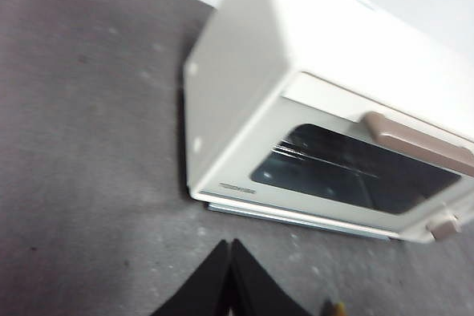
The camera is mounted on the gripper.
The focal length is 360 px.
What's the forward offset of the handle near (393,135) from the fingertips along the tool axis?
161 mm

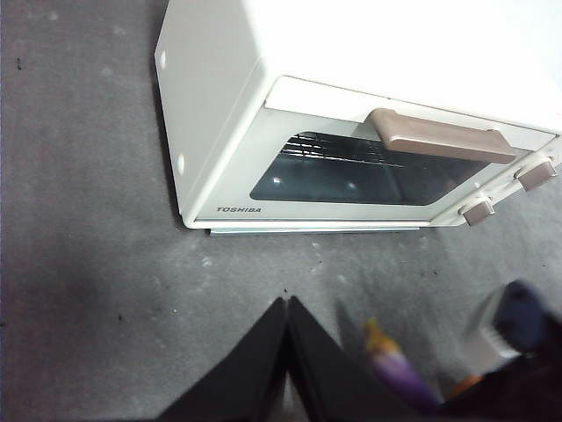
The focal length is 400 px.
What's the forward offset of the handle near (405,134) from the fingertips along the tool axis?
149 mm

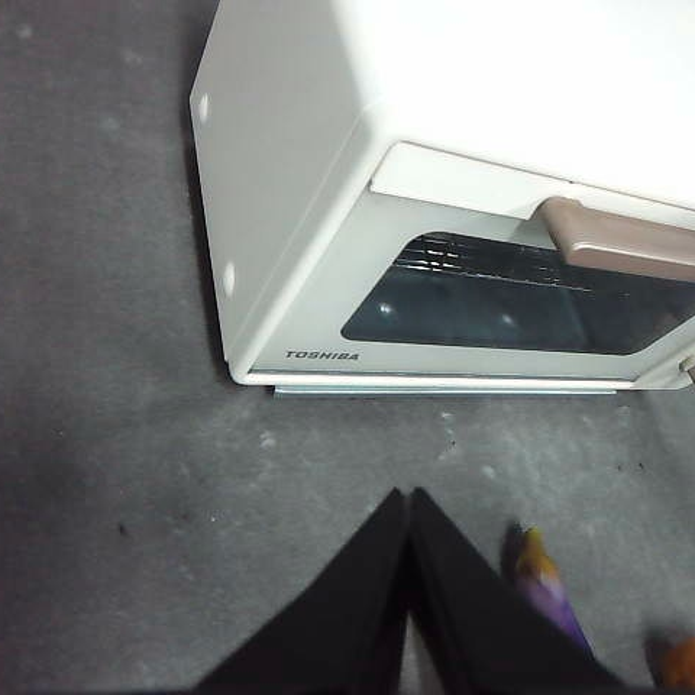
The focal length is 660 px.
What's the forward offset of the handle near (598,239) from the fingertips along the tool axis?
152 mm

